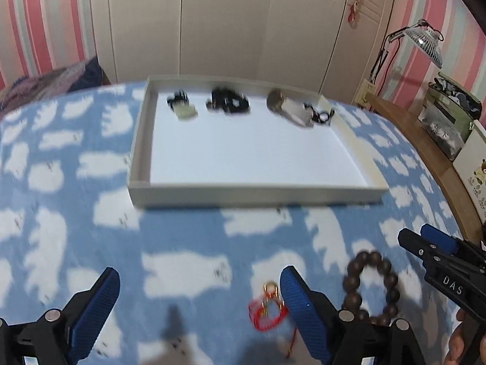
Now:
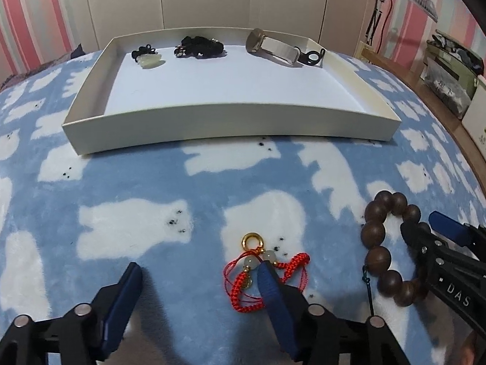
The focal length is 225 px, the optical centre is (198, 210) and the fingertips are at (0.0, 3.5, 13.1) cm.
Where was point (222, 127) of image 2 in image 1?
[253, 198]
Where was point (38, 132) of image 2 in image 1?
[84, 171]
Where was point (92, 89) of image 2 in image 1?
[139, 139]
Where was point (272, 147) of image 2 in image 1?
[286, 214]
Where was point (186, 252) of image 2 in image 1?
[227, 293]
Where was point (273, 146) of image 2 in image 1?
[287, 213]
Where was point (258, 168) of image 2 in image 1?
[276, 232]
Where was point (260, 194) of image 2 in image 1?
[276, 252]
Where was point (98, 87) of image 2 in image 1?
[142, 134]
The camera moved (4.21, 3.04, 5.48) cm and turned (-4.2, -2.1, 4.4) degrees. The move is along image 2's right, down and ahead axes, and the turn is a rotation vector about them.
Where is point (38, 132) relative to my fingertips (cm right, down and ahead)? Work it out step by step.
Match in image 1: (84, 171)
Lens distortion: too large to triangulate
Estimated depth ≈ 18.7 cm
Right of the camera ≈ -17.4 cm
Down from the camera ≈ -8.4 cm
Offset = (right, down, depth) - fingertips = (-17.4, -8.4, 18.7) - (0.0, 3.5, 13.1) = (-17.4, -11.9, 5.6) cm
Between the fingers? no
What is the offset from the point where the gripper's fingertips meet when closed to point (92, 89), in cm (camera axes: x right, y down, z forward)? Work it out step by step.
Match in image 1: (139, 139)
Lens distortion: too large to triangulate
Estimated depth ≈ 18.7 cm
Right of the camera ≈ -10.8 cm
Down from the camera ≈ -12.3 cm
Offset = (right, down, depth) - fingertips = (-10.8, -12.3, 18.7) - (0.0, 3.5, 13.1) = (-10.8, -15.8, 5.6) cm
Between the fingers? no
